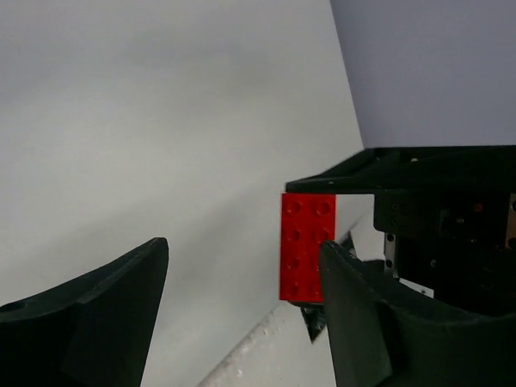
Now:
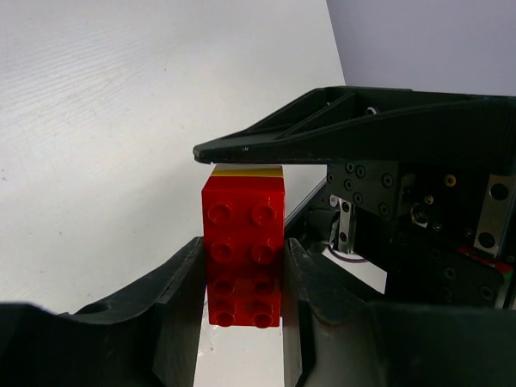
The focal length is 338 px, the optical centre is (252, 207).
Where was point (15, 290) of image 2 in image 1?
hidden
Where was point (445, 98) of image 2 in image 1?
moved
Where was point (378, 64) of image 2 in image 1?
[394, 135]
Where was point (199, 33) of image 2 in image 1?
[241, 109]
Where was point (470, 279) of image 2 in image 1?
moved
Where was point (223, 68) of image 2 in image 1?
[259, 138]
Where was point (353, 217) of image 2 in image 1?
moved
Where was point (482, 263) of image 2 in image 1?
moved
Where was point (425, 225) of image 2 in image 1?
moved
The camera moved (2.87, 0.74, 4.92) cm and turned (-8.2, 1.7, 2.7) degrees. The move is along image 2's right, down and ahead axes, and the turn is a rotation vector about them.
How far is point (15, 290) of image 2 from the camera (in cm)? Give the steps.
Match in image 1: hidden, so can't triangulate
Estimated depth ≈ 30.1 cm
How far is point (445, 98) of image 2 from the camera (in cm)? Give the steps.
Match in image 1: it moved, so can't triangulate
Estimated depth ≈ 12.6 cm
